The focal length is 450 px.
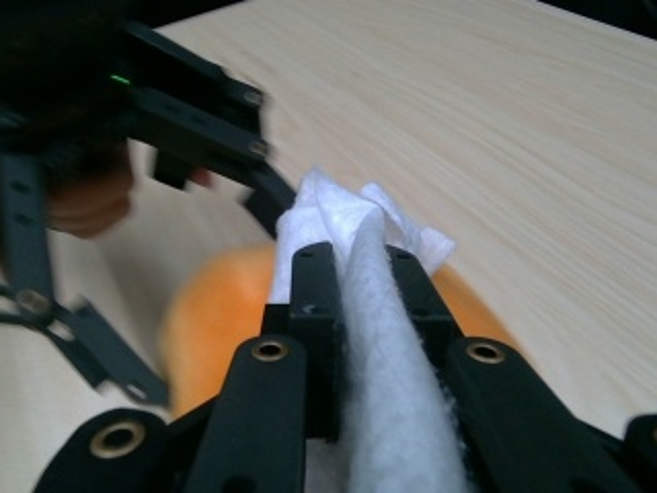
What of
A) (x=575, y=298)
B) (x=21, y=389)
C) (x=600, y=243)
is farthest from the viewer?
(x=600, y=243)

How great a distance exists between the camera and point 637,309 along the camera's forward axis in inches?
9.41

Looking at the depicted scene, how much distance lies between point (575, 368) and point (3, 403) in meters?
0.277

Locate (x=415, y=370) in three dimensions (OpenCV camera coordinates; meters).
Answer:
(0.013, 0.019, 0.069)

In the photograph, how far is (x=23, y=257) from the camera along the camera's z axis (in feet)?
0.384

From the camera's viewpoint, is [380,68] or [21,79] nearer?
[21,79]

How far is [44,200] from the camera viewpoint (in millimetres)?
127

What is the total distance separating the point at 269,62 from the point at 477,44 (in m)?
0.204

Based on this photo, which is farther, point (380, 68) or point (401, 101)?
point (380, 68)

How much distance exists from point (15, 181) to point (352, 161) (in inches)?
9.17

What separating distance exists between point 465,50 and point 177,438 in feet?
1.505

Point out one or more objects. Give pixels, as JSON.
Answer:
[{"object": "white tissue", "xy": [354, 231]}]

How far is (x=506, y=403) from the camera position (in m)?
0.058

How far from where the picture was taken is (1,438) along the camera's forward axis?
0.197 m

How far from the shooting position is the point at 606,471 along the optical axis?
48mm

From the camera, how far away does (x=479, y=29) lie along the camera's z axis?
0.463 metres

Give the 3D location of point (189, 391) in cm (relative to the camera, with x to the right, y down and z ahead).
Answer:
(-3.1, 3.3, 9.9)

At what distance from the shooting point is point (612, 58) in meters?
0.416
